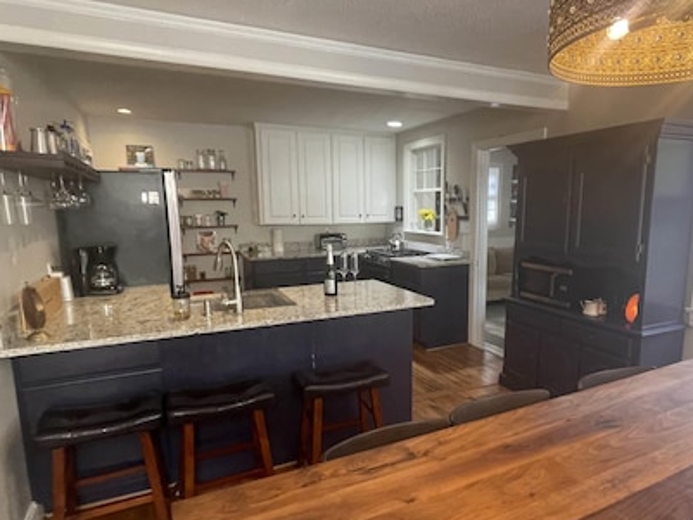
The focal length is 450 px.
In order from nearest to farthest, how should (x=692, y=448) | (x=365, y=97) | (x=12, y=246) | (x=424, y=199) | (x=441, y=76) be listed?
(x=692, y=448) < (x=12, y=246) < (x=441, y=76) < (x=365, y=97) < (x=424, y=199)

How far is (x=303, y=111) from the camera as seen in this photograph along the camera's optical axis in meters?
4.61

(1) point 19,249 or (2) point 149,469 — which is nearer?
(2) point 149,469

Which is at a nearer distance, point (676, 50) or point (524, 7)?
point (676, 50)

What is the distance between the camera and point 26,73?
3005 millimetres

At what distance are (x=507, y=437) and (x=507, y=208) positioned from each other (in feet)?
19.6

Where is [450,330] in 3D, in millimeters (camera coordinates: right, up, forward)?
(1073, -729, 4487)

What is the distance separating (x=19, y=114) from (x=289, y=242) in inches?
135

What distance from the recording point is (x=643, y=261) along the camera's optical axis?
246 centimetres

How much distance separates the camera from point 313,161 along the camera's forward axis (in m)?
5.54

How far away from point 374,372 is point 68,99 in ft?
11.9

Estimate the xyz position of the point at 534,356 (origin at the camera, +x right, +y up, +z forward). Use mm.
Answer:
(1395, -716, 3184)

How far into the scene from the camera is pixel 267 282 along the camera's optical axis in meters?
5.22

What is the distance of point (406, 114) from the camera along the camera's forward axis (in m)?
4.63

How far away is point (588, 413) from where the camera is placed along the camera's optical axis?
136 cm

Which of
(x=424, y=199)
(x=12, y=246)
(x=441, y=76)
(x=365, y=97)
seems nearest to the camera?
(x=12, y=246)

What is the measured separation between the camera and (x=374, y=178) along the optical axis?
19.2 feet

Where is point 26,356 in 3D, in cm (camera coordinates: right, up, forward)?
(-134, -42, 203)

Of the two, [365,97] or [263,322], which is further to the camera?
[365,97]

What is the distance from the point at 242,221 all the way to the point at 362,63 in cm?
321

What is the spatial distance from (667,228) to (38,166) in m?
3.17

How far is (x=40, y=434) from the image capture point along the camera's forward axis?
1758mm

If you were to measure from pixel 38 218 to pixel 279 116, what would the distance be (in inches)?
107
